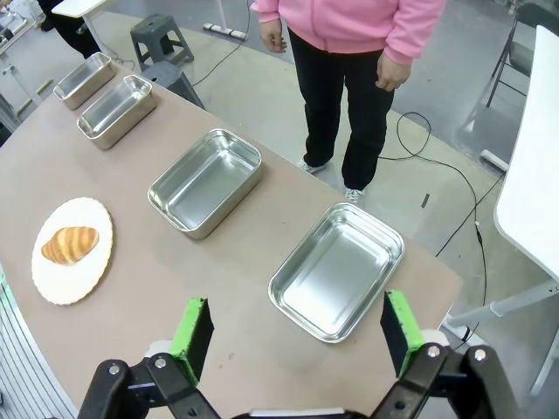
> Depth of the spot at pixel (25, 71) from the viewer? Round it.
roughly 2.50 metres
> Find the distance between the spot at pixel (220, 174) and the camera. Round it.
roughly 0.57 metres
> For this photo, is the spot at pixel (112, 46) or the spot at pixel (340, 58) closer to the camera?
the spot at pixel (340, 58)
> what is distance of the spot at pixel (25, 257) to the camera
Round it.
roughly 0.53 metres
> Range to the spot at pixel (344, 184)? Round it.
roughly 1.49 metres
